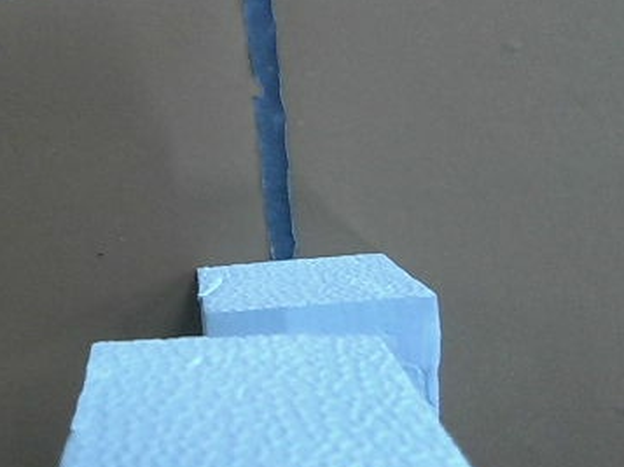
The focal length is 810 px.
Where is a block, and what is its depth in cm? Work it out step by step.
Location: (284, 443)
Edges: (67, 441), (451, 441)
Size in the image = 451 − 67 = 384 px
Physical size ≈ 6.1 cm
Depth = focal length × physical size / size in the image = 810 × 6.1 / 384 = 12.9 cm
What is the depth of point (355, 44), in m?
0.260
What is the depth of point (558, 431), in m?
0.267
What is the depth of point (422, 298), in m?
0.202
